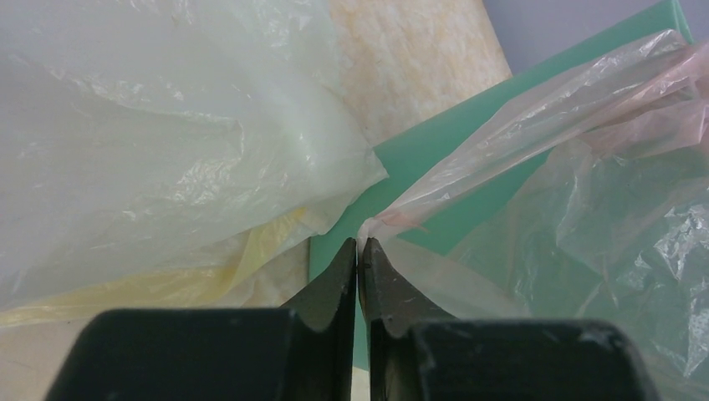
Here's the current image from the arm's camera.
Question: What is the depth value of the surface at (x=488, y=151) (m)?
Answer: 0.156 m from the camera.

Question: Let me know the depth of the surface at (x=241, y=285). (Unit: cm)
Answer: It's roughly 27.1 cm from the lens.

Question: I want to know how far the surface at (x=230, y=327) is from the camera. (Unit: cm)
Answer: Roughly 3.3 cm.

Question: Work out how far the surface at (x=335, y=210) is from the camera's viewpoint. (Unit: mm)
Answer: It's roughly 267 mm from the lens.

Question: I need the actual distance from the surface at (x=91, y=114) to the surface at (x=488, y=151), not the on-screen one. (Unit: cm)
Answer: Close to 14.0 cm.

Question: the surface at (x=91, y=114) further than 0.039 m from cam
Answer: Yes.

